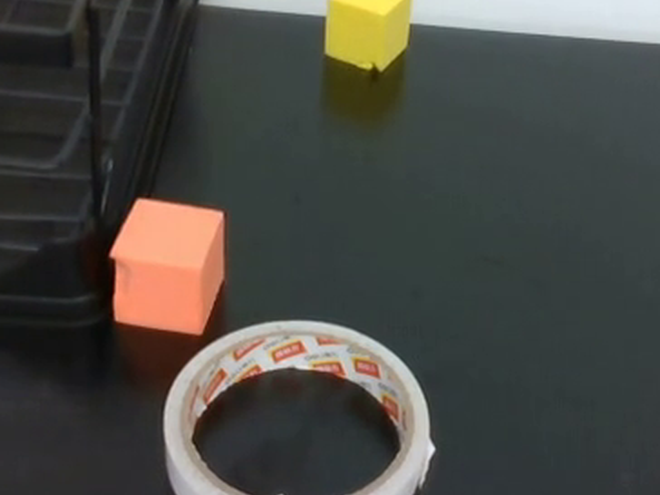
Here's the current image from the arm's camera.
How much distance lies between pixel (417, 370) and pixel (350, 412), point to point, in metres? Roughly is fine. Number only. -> 0.04
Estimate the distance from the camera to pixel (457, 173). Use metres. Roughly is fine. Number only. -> 0.56
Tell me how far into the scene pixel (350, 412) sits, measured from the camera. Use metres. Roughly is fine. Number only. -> 0.44
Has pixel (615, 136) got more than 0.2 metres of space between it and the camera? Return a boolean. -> True
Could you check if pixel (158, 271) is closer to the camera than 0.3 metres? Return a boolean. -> False
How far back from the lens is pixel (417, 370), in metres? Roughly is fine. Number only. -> 0.46
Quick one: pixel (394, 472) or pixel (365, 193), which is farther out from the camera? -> pixel (365, 193)
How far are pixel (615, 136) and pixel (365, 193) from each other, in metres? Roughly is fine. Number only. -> 0.15
